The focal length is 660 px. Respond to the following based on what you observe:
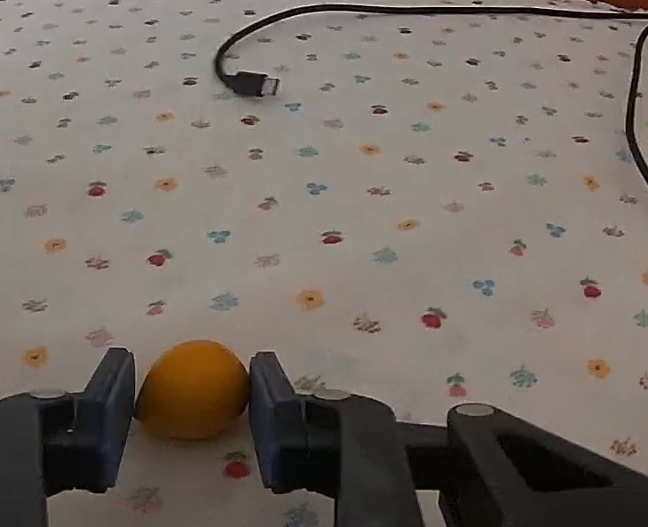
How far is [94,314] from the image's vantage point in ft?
0.62

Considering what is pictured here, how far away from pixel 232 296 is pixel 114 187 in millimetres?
72

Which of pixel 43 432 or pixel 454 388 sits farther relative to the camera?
pixel 454 388

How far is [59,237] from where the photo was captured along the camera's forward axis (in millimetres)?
213

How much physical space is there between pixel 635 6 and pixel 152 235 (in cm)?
52.7

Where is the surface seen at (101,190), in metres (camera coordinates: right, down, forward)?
(-0.081, -0.026, 0.233)

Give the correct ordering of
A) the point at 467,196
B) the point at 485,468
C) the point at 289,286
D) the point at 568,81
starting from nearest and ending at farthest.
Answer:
the point at 485,468 → the point at 289,286 → the point at 467,196 → the point at 568,81

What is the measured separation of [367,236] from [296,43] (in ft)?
0.49

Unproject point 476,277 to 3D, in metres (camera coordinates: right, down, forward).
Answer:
(0.049, 0.005, 0.209)

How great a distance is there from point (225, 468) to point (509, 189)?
0.15 m

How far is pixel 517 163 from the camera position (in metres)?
0.25

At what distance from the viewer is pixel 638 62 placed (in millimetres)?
296

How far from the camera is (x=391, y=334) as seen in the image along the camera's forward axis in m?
0.19

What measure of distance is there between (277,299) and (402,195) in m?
0.07

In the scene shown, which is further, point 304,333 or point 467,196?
point 467,196

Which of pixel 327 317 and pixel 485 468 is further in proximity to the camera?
pixel 327 317

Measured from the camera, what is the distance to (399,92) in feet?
0.95

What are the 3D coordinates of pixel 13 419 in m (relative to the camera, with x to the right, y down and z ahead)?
(-0.042, 0.023, 0.083)

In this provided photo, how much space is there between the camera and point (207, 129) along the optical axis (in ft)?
0.87

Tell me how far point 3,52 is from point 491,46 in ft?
0.88

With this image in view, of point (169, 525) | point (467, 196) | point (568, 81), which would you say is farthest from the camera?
point (568, 81)

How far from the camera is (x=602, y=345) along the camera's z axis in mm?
190

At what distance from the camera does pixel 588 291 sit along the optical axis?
8.08 inches
